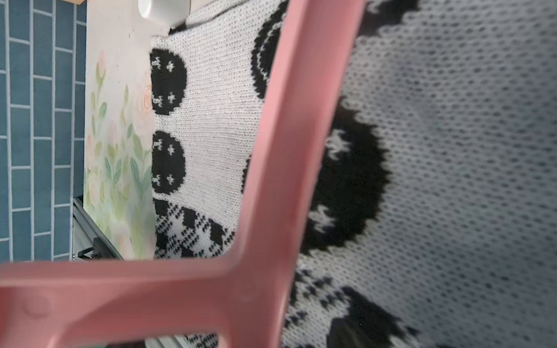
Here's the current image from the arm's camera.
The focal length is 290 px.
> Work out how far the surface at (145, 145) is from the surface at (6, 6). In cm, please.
About 45.4 centimeters.
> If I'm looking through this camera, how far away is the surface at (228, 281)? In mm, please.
It's about 83 millimeters away.
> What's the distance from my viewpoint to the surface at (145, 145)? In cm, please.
It's 36.8 centimeters away.
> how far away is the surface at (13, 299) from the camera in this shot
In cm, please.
It's 5.9 centimeters away.
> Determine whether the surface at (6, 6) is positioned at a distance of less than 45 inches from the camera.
Yes
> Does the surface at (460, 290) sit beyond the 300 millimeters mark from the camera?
No
